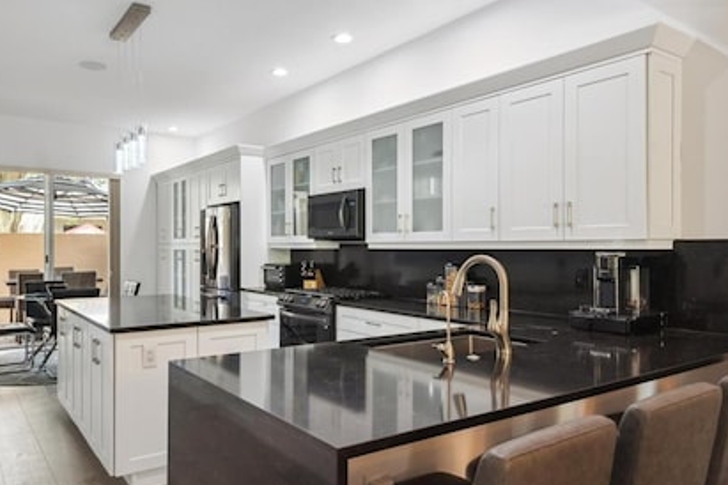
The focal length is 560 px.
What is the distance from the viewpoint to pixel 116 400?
2740mm

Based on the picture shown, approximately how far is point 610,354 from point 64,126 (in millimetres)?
6897

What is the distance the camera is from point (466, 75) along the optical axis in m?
3.98

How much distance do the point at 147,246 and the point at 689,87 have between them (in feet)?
21.4

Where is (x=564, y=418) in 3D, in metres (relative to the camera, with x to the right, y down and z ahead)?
(0.69, 0.62, 2.04)

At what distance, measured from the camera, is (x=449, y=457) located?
1.77 meters

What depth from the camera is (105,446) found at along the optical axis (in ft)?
9.27

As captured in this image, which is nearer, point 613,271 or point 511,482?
point 511,482

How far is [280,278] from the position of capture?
5.08 m

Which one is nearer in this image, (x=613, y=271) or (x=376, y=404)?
(x=376, y=404)

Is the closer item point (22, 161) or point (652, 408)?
point (652, 408)

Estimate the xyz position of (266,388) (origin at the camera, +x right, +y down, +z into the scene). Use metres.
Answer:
(-0.27, 0.40, 1.50)

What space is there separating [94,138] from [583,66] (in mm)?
6152

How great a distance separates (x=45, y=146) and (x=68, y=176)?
454 mm

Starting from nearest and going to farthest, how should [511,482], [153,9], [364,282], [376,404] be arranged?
[511,482], [376,404], [153,9], [364,282]

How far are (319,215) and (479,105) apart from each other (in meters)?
1.68

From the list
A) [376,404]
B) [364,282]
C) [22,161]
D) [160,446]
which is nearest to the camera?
[376,404]

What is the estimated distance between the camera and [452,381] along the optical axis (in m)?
1.67

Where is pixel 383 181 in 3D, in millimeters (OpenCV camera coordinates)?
(126, -451, 4264)

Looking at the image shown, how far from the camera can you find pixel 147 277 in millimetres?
7576

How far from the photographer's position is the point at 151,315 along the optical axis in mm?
3139

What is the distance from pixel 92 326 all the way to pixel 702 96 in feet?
10.9

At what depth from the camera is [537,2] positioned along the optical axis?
11.8 feet
